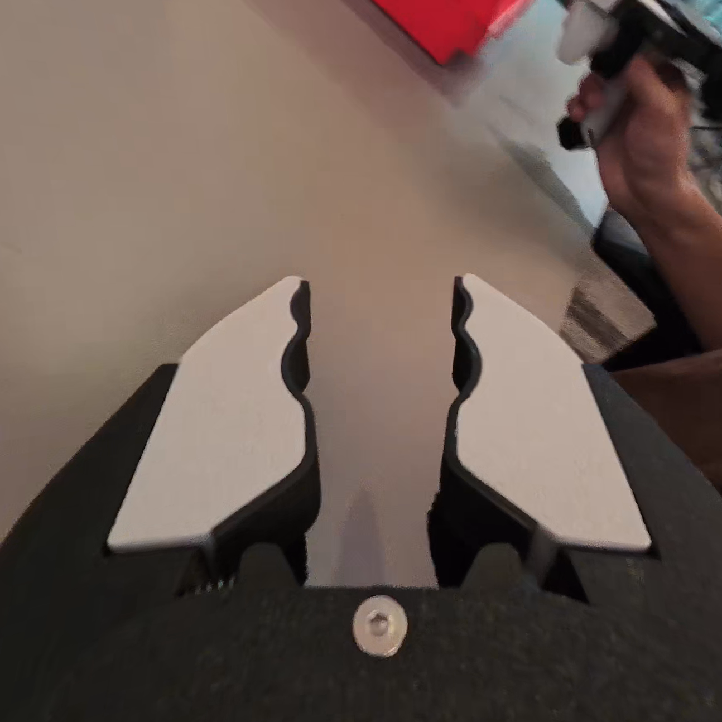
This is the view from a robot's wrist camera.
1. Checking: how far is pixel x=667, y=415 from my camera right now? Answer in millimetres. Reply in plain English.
332 mm from the camera.
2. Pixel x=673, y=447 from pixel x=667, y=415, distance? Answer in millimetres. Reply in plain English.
About 317 mm, straight-line.
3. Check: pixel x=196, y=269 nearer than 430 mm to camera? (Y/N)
Y
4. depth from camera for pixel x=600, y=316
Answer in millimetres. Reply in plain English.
About 1506 mm from the camera.
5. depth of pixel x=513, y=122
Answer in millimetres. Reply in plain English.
396 mm or so.
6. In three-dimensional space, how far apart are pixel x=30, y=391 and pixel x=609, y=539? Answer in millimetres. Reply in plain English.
Around 205 mm, point to point.
